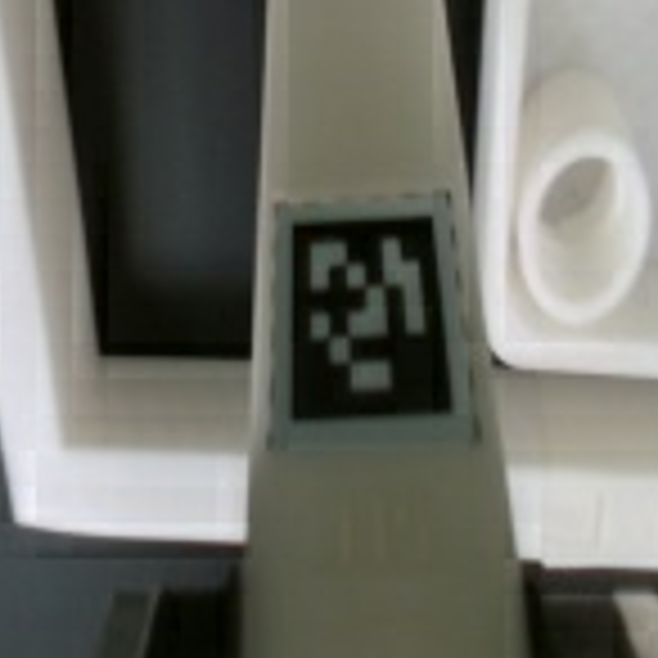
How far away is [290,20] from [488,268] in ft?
0.335

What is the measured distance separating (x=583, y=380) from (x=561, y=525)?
30 millimetres

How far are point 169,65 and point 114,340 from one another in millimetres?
64

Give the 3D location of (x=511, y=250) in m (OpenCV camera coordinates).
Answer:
(0.050, -0.012, 0.194)

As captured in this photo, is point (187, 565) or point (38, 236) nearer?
point (38, 236)

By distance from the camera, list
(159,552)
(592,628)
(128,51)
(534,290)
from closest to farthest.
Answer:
(592,628) < (534,290) < (128,51) < (159,552)

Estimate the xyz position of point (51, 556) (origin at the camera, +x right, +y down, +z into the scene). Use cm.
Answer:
(-11.0, 5.0, 28.6)

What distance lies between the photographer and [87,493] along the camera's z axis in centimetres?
23.1

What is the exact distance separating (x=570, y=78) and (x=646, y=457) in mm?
70

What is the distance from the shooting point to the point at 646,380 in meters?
0.231

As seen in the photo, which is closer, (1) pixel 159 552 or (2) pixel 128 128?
(2) pixel 128 128

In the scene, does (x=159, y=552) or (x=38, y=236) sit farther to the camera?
(x=159, y=552)

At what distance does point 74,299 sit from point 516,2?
14.8cm

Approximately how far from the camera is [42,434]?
0.742 feet

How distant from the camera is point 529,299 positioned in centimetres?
19.7

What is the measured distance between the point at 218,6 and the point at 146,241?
0.178 ft

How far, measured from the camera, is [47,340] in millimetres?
218

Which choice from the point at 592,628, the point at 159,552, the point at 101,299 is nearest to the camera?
the point at 592,628

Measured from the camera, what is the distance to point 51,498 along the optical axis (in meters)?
0.233

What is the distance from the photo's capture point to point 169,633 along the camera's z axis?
80mm

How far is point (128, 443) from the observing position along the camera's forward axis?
0.228 meters

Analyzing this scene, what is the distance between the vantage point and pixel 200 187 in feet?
0.749

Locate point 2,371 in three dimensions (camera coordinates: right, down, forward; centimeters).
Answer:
(-10.0, 0.7, 21.9)
